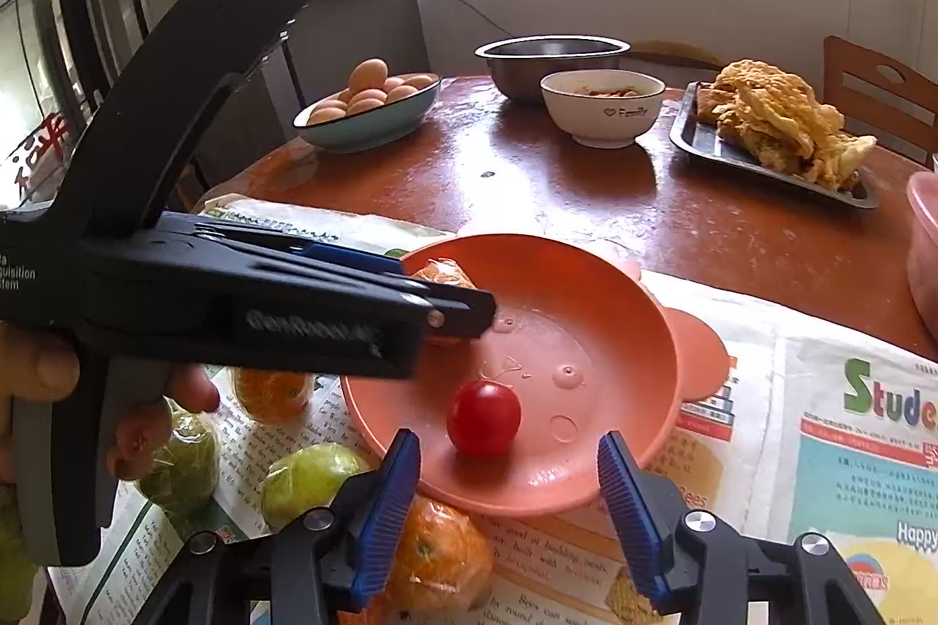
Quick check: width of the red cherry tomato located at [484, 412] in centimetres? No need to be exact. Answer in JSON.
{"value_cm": 3}
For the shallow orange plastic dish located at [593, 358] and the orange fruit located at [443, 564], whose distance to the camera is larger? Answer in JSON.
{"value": "shallow orange plastic dish"}
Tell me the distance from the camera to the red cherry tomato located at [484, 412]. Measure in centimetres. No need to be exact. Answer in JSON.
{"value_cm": 15}
